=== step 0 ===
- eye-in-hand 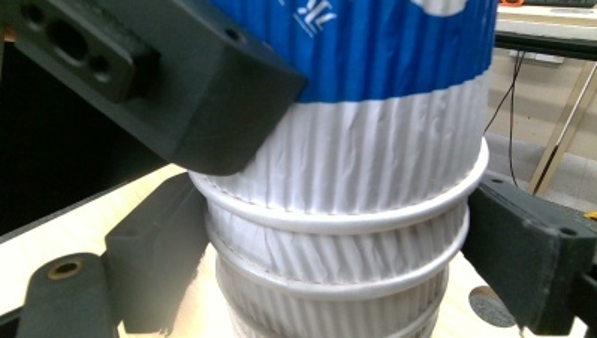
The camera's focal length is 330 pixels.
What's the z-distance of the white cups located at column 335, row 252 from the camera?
5.8cm
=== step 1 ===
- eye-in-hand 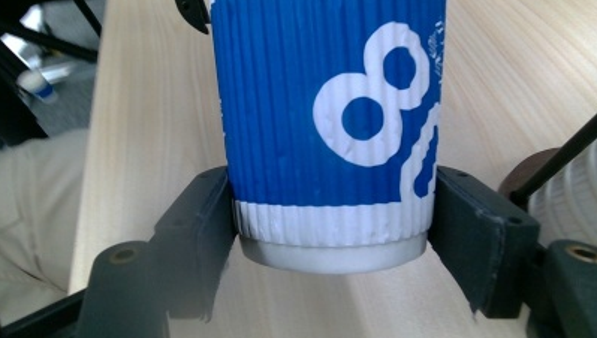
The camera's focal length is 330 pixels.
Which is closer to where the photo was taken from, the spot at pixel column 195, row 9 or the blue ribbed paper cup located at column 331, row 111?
the blue ribbed paper cup located at column 331, row 111
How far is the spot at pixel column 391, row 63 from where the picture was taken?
6.5cm
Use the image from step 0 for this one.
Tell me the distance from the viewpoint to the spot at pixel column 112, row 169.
60.2cm
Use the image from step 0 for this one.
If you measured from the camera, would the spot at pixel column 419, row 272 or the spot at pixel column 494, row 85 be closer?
the spot at pixel column 419, row 272
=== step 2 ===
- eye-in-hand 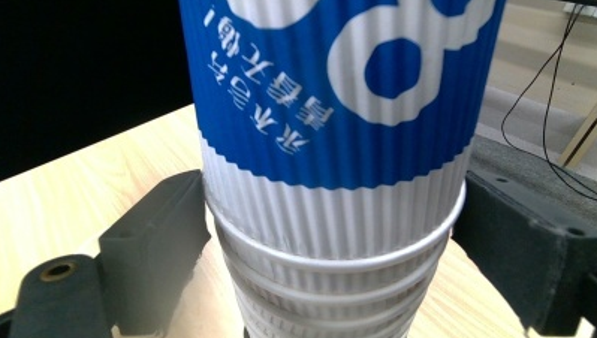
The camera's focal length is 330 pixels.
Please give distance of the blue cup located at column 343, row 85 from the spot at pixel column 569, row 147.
175.0cm
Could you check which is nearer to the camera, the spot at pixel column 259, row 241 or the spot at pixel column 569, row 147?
the spot at pixel column 259, row 241
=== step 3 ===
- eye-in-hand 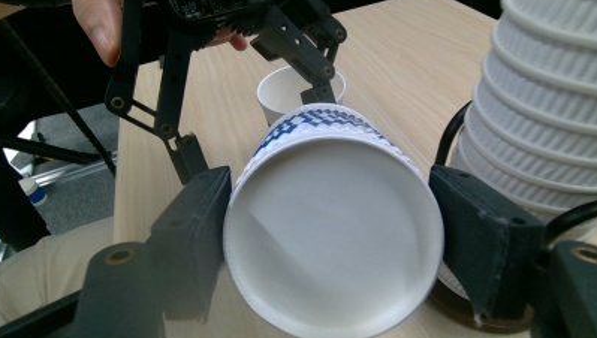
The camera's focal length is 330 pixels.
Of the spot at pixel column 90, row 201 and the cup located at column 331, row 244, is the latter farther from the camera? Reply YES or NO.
NO
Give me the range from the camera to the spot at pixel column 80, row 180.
135.3cm
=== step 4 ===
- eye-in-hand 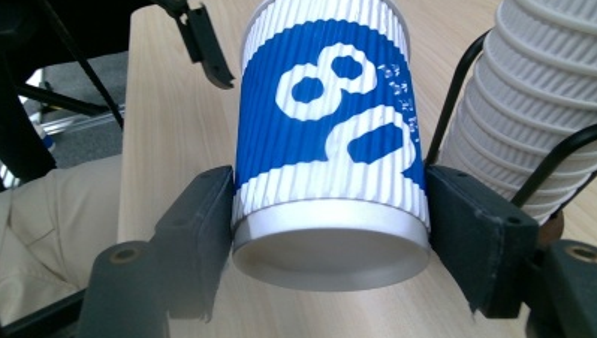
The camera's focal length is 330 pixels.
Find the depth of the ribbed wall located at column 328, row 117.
7.8cm
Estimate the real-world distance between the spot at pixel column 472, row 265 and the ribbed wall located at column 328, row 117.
4.8cm
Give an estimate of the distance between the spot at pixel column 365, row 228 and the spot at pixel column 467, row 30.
44.0cm
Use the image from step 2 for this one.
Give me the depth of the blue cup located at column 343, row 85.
4.4cm
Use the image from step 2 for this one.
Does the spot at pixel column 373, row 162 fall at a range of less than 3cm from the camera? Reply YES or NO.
NO
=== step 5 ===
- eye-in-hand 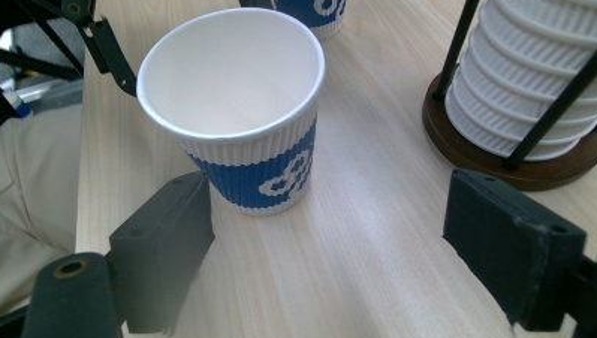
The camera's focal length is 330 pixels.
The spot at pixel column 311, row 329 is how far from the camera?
16.1cm
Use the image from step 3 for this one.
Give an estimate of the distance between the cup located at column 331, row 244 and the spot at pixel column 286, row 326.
2.5cm
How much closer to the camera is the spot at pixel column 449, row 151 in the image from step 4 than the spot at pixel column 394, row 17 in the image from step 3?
35.2cm
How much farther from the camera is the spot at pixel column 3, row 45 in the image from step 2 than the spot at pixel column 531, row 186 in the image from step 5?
34.1cm
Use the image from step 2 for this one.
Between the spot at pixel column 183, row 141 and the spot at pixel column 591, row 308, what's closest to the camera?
the spot at pixel column 591, row 308
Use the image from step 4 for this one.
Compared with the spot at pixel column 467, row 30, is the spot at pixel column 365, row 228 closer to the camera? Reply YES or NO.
YES
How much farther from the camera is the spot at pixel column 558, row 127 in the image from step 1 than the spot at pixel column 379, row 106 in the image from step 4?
12.8cm
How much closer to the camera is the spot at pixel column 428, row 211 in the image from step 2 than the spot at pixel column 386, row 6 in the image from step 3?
53.2cm
